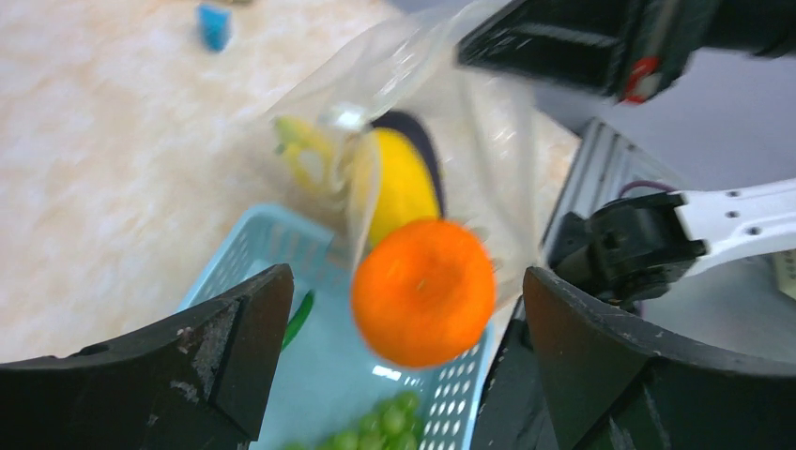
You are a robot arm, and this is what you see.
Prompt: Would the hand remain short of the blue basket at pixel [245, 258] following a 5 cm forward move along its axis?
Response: yes

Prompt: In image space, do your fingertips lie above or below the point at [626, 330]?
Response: above

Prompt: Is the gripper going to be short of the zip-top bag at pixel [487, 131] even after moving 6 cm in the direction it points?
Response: yes

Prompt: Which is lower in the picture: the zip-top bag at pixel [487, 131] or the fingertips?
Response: the fingertips

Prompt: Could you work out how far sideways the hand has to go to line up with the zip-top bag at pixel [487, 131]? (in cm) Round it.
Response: 5 right

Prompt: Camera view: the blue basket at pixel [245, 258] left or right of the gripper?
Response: left

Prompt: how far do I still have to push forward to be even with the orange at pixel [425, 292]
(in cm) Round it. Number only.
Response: 3

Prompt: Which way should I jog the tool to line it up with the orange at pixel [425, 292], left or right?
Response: right

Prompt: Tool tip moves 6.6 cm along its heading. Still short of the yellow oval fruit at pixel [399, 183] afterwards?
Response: yes

